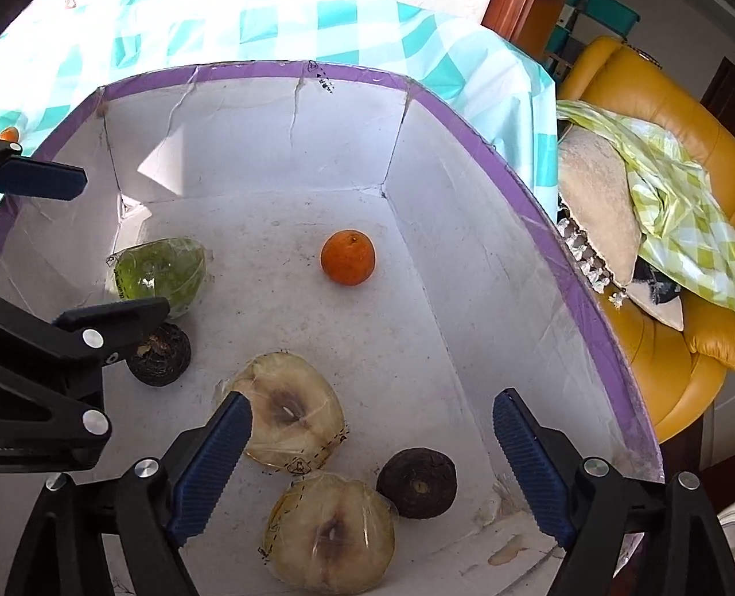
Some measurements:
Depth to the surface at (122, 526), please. 46 mm
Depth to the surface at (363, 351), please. 224 mm
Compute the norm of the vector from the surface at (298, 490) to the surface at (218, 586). 77 mm
